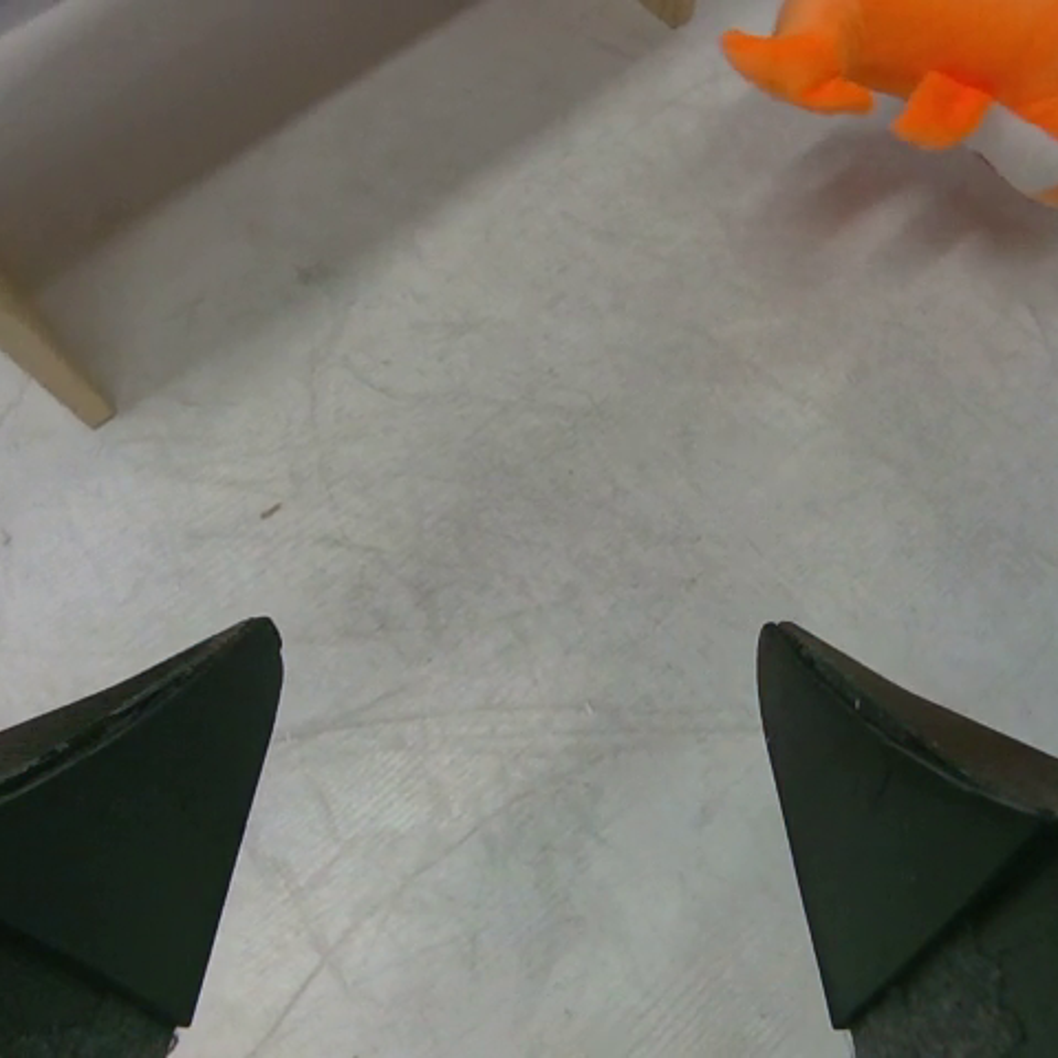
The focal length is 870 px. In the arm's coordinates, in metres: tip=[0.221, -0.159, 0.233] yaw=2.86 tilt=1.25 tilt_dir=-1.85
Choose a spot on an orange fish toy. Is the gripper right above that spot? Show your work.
Orange fish toy: at (1019, 82)
Where the gripper would land: (548, 772)
Offset right in the image ≈ 0.184 m
Offset up in the image ≈ 0.256 m
Image right, in the arm's axes = (cos(yaw), sin(yaw)) = (cos(2.86), sin(2.86)) = (-0.961, 0.278)
Image up, in the arm's axes = (-sin(yaw), cos(yaw)) = (-0.278, -0.961)
Move = offset right × image right + offset up × image up = 0.184 × (-0.961, 0.278) + 0.256 × (-0.278, -0.961) = (-0.248, -0.195) m
Target = tip + move = (0.221, -0.159) + (-0.248, -0.195) = (-0.027, -0.354) m
Length of the move = √((-0.248)² + (-0.195)²) = 0.315 m
Lined up (within 0.02 m)? 0.315 ≥ 0.02, so no
